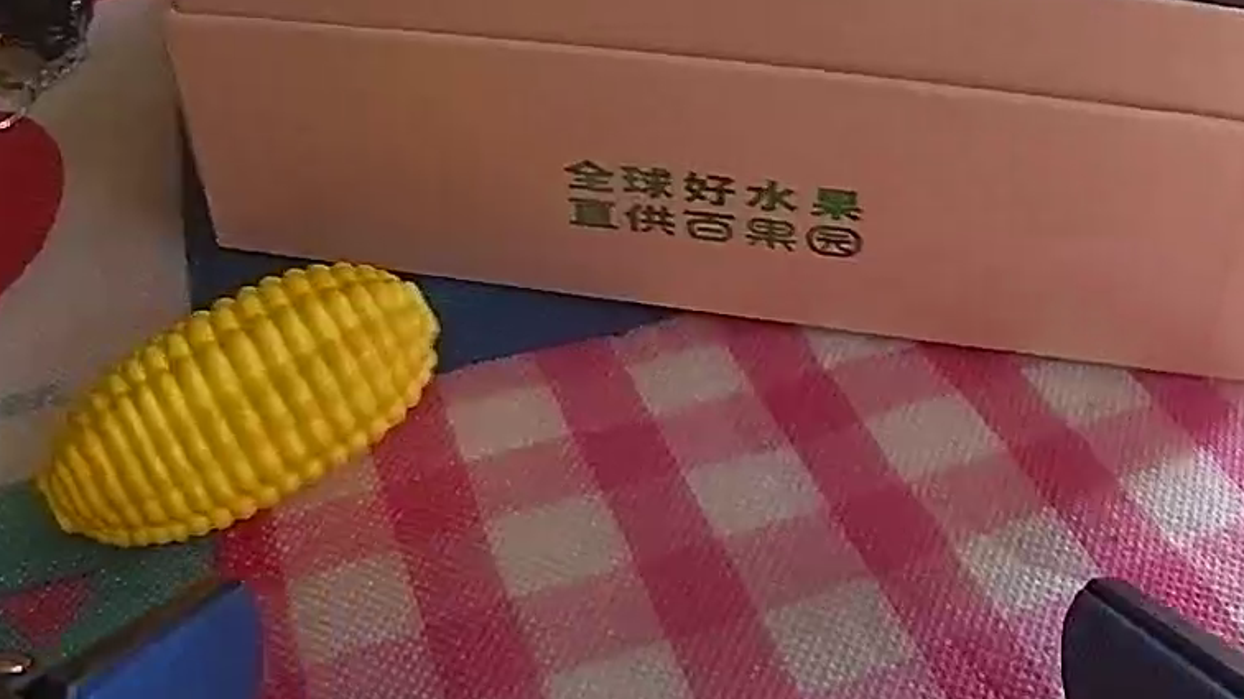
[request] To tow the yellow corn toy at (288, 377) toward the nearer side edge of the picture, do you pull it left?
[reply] yes
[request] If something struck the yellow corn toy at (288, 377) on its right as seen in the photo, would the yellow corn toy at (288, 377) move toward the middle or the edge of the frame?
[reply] the edge
